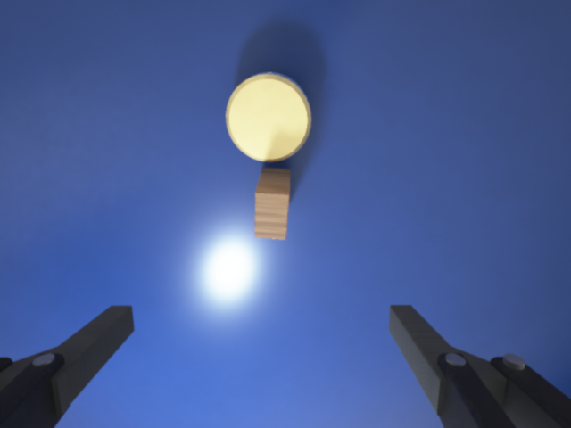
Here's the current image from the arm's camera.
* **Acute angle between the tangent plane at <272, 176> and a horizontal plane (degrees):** 90
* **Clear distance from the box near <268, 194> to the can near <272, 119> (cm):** 1.7
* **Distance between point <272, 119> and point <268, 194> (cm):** 7.4
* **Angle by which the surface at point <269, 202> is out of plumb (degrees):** 90
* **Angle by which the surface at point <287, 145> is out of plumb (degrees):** 90
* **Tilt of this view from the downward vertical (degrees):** 28
